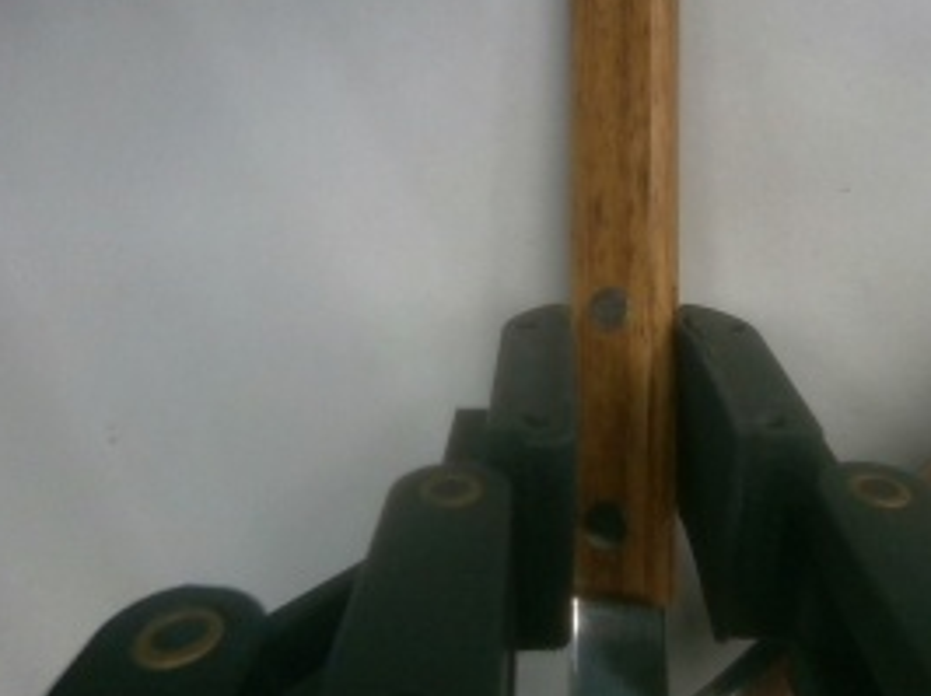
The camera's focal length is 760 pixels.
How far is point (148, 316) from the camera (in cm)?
11.5
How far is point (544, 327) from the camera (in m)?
0.089
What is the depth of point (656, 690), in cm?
8.1
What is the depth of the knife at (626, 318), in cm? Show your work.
True size ~ 1.1 cm
Opposite edges: (577, 318), (675, 318)
Size in the image = 675 - 577 = 98 px
Depth = focal length * true size / size in the image = 760 * 1.1 / 98 = 8.5 cm
